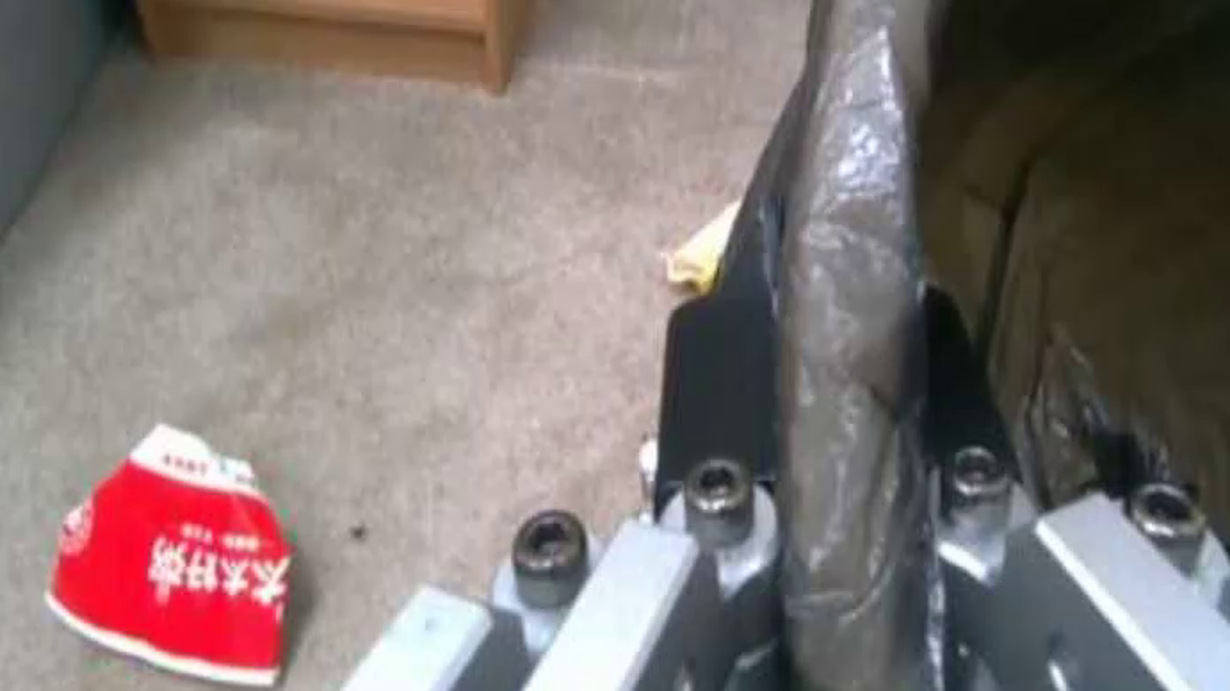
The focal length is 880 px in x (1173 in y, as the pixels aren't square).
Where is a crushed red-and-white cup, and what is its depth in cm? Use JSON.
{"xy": [175, 556], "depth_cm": 54.6}
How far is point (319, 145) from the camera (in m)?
0.90
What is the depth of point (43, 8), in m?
0.83
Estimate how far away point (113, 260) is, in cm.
77.4
